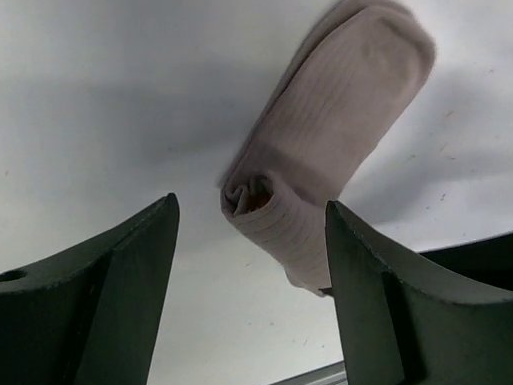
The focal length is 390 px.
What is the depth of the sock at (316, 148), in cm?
19.9
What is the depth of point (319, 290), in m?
0.216
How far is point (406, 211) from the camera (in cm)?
30.0
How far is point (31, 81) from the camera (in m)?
0.143
